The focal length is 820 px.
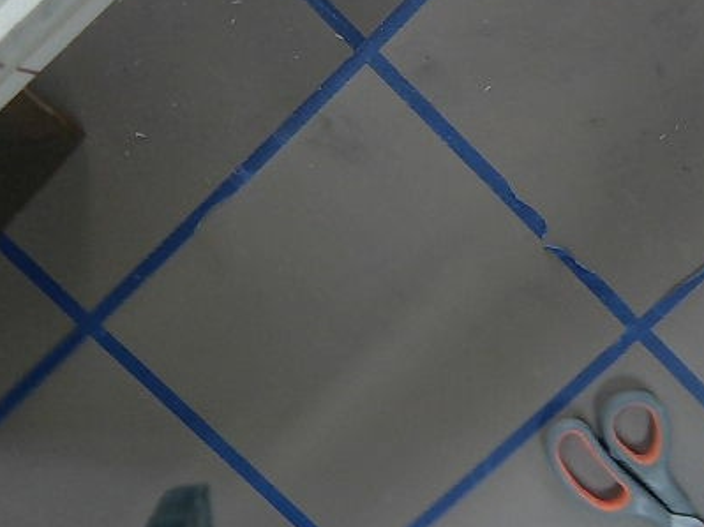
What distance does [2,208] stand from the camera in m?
0.507

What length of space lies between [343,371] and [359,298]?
0.047m

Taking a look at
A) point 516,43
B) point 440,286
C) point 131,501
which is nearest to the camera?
point 516,43

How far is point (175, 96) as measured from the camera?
48.8cm

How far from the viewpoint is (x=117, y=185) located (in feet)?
1.643

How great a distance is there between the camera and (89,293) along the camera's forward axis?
1.692ft

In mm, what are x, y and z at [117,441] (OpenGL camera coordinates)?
(-148, -112, -535)

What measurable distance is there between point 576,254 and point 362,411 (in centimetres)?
16.5

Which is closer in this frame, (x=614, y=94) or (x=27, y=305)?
(x=614, y=94)

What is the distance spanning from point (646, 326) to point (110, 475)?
350mm

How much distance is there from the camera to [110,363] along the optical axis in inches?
20.65

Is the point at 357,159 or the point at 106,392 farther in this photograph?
the point at 106,392

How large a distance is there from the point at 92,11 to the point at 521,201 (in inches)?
10.36

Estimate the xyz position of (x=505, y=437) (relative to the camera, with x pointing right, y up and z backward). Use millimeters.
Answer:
(97, -110, -522)

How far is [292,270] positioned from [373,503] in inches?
6.29

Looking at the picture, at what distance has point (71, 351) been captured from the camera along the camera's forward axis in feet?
1.718

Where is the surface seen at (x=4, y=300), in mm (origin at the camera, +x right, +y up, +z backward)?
(-214, -22, -519)

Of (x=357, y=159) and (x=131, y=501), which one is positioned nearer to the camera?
(x=357, y=159)

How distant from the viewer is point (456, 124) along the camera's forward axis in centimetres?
48.2

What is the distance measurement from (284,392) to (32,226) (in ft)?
0.606

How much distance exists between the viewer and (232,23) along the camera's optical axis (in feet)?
1.565

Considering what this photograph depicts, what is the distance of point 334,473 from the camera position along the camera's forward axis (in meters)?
0.533

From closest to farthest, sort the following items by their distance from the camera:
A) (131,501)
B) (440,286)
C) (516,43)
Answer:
(516,43)
(440,286)
(131,501)
